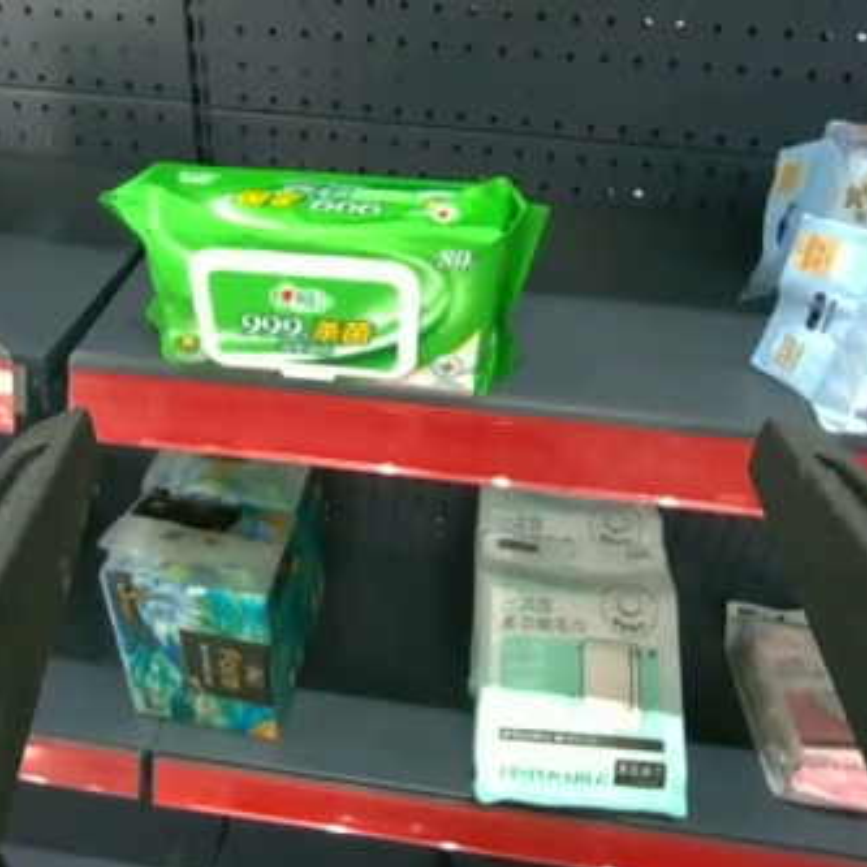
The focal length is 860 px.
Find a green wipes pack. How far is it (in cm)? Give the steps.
Pixel: (329, 274)
Edges: (151, 270), (520, 288)
Apparent size = sqrt((520 - 151)**2 + (288 - 270)**2) = 369 px
Physical size ~ 18.8 cm
Depth = focal length * physical size / apparent size = 860 * 18.8 / 369 = 43.8 cm
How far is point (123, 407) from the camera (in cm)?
47.4
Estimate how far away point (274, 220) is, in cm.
41.0
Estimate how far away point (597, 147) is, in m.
0.639
